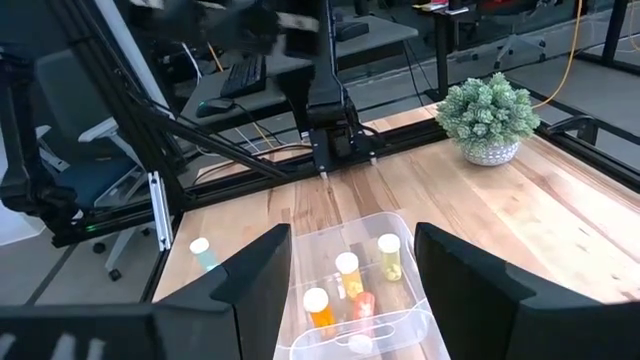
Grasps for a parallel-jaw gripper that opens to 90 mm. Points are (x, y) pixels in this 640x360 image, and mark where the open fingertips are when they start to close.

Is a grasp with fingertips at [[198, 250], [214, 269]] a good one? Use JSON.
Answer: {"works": true}

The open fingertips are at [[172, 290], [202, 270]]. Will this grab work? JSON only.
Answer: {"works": false, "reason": "finger_hits_object"}

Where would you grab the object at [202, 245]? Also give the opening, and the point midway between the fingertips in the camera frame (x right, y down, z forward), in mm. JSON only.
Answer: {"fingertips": [[193, 267], [220, 249]], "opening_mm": 46, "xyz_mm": [-181, 120, 491]}

